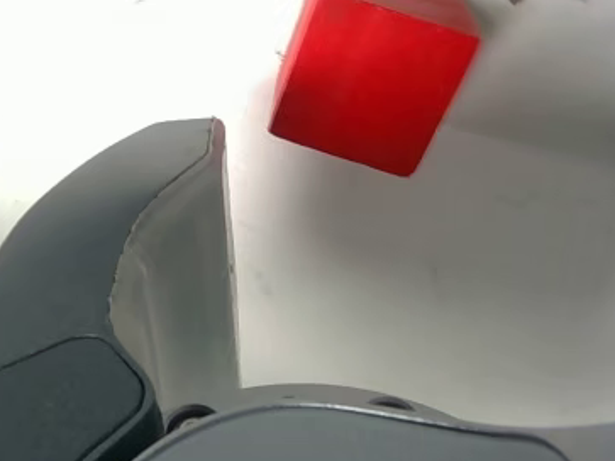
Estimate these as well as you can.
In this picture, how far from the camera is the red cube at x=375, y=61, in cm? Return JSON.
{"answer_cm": 15.7}

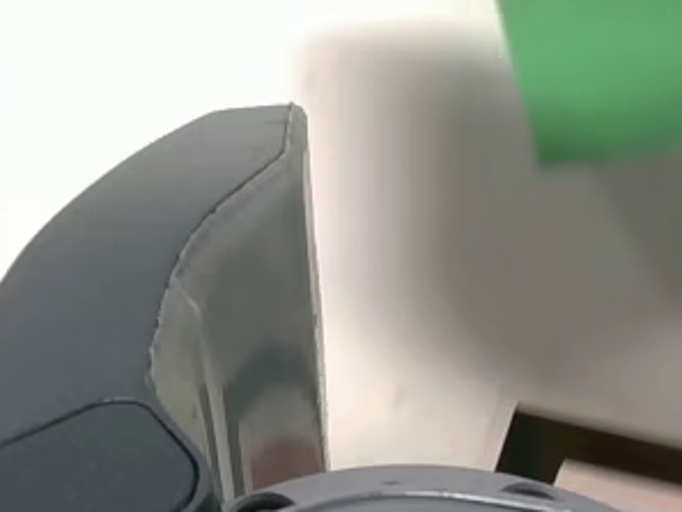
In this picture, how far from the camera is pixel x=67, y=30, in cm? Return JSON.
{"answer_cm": 22.6}

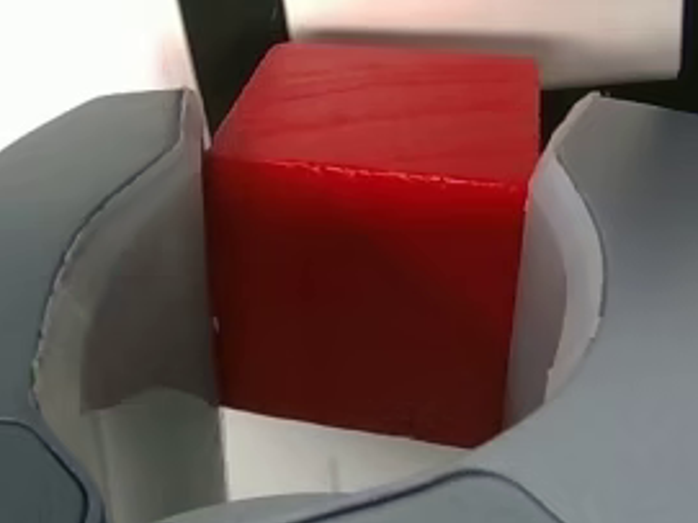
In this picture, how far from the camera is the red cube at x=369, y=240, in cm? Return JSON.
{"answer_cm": 12.2}

